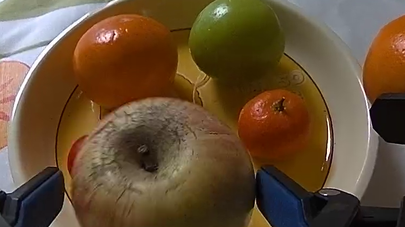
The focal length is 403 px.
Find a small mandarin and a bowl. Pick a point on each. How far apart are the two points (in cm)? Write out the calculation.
Small mandarin: pixel (274, 124), depth ≈ 19.4 cm
Bowl: pixel (355, 140), depth ≈ 19.1 cm
Gap in the image plane ≈ 4.6 cm
Depth gap = 19.4 − 19.1 = 0.3 cm
Total distance = √(gap in the image plane² + depth gap²) = √(4.6² + 0.3²) = 4.6 cm
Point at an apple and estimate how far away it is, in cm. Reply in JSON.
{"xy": [163, 188], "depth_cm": 11.5}
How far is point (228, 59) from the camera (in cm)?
22.3
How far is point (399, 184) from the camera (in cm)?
19.5
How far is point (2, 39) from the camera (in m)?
0.573
